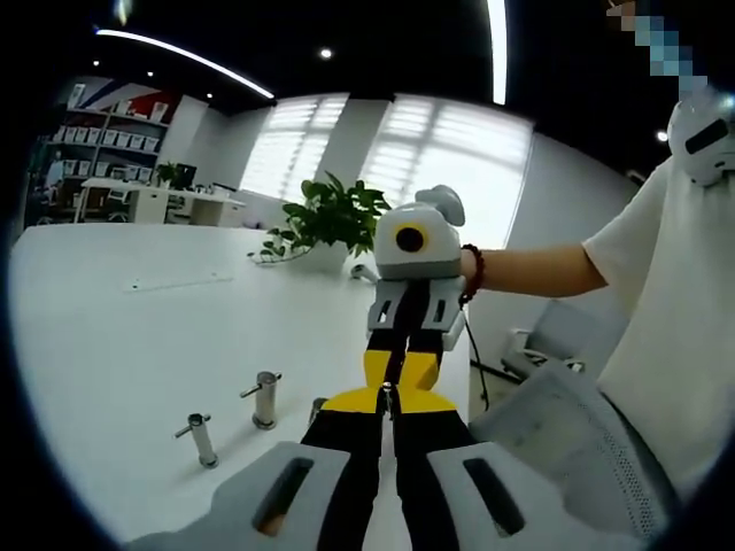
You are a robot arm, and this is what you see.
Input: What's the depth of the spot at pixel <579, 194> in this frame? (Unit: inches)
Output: It's 69.9 in away.
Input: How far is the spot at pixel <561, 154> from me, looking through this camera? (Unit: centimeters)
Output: About 180.3 cm from the camera.
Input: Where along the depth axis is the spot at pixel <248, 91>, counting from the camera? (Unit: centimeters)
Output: The depth is 312.2 cm.
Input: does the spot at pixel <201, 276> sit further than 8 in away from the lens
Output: yes
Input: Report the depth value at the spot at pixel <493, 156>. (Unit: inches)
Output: That's 82.9 in.
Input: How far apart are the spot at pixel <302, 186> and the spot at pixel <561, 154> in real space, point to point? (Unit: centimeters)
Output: I'd say 258.0 cm.
